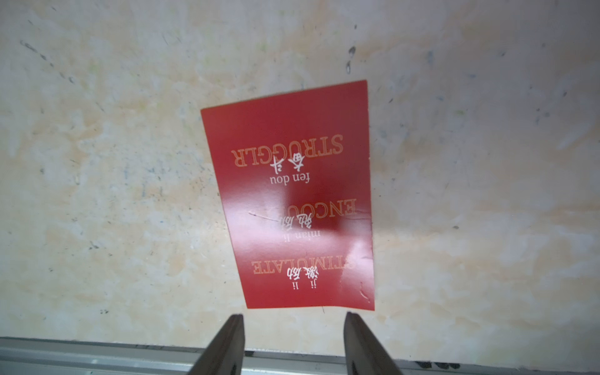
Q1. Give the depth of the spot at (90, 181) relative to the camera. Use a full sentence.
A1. From where the picture was taken, the spot at (90, 181) is about 14.7 centimetres away.

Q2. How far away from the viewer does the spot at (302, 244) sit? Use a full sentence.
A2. In camera coordinates, the spot at (302, 244) has a depth of 14.5 centimetres.

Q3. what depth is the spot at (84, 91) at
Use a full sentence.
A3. Seen from the camera, the spot at (84, 91) lies at a depth of 12.9 centimetres.

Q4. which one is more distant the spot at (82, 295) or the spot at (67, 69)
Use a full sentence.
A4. Between the spot at (82, 295) and the spot at (67, 69), the more distant from the lens is the spot at (82, 295).

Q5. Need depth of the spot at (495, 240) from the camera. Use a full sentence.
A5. The z-distance from the camera to the spot at (495, 240) is 13.3 centimetres.

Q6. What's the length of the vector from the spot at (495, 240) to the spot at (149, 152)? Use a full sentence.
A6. The estimated distance from the spot at (149, 152) to the spot at (495, 240) is 22.7 centimetres.

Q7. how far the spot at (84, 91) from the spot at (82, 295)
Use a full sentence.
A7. A string stretched from the spot at (84, 91) to the spot at (82, 295) would measure 15.8 centimetres.

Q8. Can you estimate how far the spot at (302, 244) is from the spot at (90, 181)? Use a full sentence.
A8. The straight-line distance between the spot at (90, 181) and the spot at (302, 244) is 15.3 centimetres.

